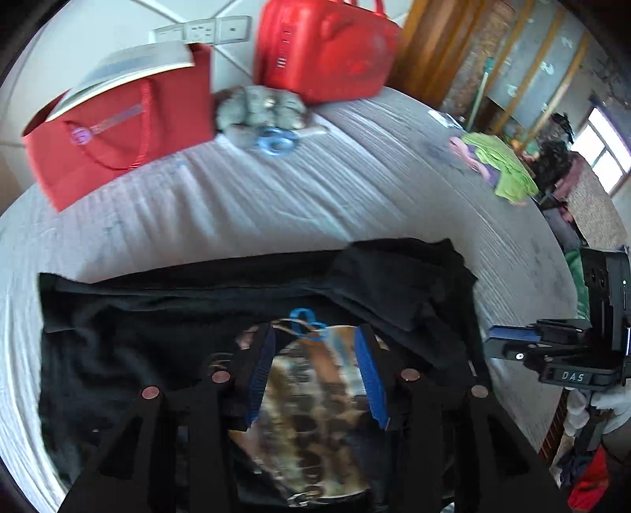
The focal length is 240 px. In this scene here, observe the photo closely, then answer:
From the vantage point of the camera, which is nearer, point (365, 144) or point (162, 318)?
point (162, 318)

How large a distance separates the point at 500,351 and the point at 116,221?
0.420 m

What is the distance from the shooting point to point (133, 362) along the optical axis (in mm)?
148

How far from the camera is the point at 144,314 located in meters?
0.171

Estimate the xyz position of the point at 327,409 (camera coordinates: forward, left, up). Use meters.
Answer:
(0.153, -0.012, -0.100)

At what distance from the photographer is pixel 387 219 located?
28.1 centimetres

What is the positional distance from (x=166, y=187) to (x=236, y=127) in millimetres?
131

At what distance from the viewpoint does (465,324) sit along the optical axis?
206 millimetres

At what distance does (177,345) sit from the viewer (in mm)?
163

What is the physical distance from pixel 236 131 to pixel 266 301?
25.6cm

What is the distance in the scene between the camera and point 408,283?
17.6 centimetres

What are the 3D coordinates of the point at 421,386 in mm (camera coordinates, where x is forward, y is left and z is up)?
(68, -36, -38)

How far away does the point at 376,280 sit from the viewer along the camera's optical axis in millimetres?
177

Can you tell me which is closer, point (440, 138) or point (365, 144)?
point (365, 144)

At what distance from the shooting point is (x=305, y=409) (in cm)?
15.1

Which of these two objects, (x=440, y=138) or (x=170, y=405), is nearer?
(x=170, y=405)

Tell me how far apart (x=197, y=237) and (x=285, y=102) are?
264 mm

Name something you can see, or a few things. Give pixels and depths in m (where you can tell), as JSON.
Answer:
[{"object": "grey plush toy", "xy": [260, 107], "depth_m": 0.302}, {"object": "black T-shirt", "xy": [150, 339], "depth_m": 0.162}, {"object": "red paper bag", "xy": [118, 130]}, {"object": "red case", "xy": [327, 51]}]
